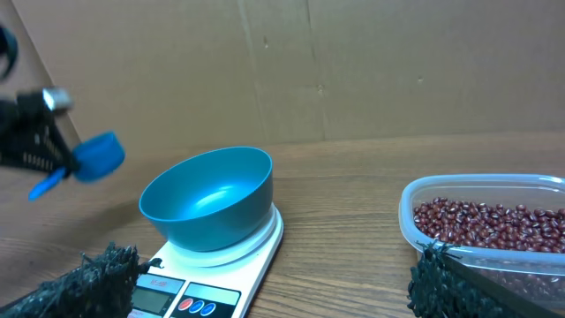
So how far away from us is the bowl located at (205, 202) in this picture? The scene depth at the bowl located at (205, 202) is 42.1 cm.
what depth is the white scale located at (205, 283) at From the lens, the white scale is about 30.9 cm away.
Tell me whether the hand should shift up or down, as the wrist camera sees it, to point at the white scale. In the camera picture, the vertical way to aim at the white scale is down.
If you want to line up with the white scale, is it a left or a right move? Relative to my fingers, the white scale is on my left.
